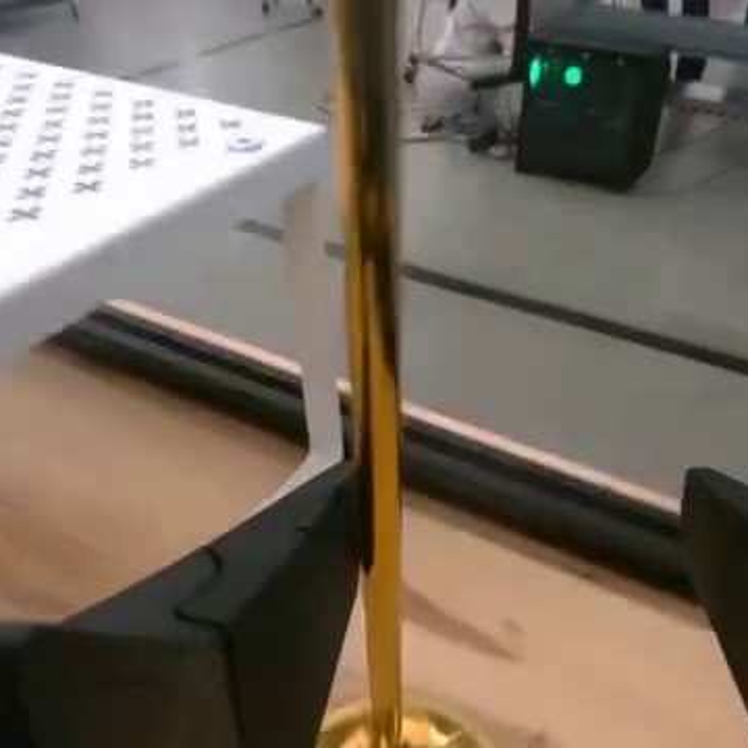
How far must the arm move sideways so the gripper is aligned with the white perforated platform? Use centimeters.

11.9 cm to the left.

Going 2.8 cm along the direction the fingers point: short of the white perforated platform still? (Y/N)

Y.

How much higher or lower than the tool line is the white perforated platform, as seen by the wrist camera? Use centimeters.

4.5 cm up.

